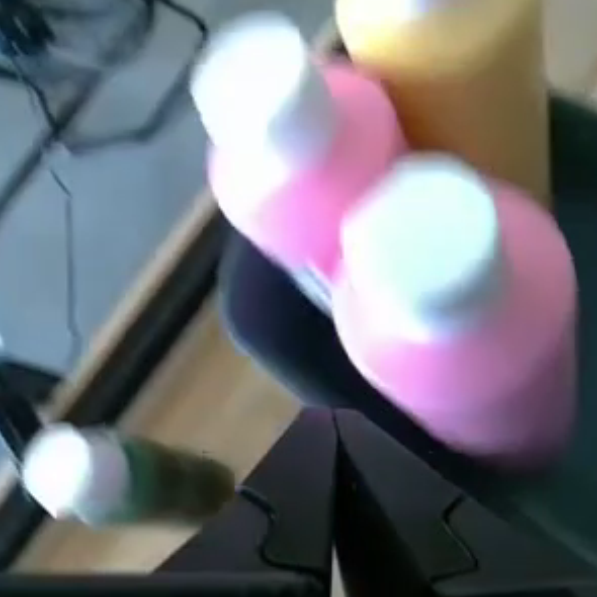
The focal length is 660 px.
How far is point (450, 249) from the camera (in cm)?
10.8
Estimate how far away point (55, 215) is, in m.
1.620
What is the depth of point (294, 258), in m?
0.162
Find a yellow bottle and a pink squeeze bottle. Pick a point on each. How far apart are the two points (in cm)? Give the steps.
Yellow bottle: pixel (440, 25), depth ≈ 14.8 cm
Pink squeeze bottle: pixel (458, 284), depth ≈ 10.8 cm
Offset in the image plane ≈ 6.3 cm
Depth offset = 14.8 − 10.8 = 4.0 cm
Distance = √(offset in the image plane² + depth offset²) = √(6.3² + 4.0²) = 7.5 cm
